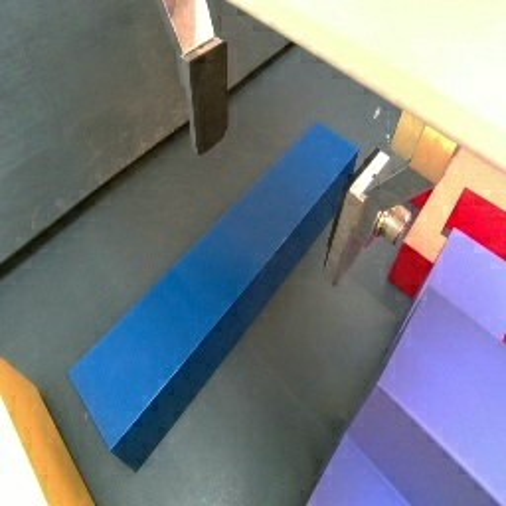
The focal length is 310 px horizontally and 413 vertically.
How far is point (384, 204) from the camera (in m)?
0.109
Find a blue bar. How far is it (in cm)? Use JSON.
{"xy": [137, 380], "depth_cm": 14.0}
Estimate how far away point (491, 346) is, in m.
0.079
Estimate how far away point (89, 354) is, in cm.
14.6
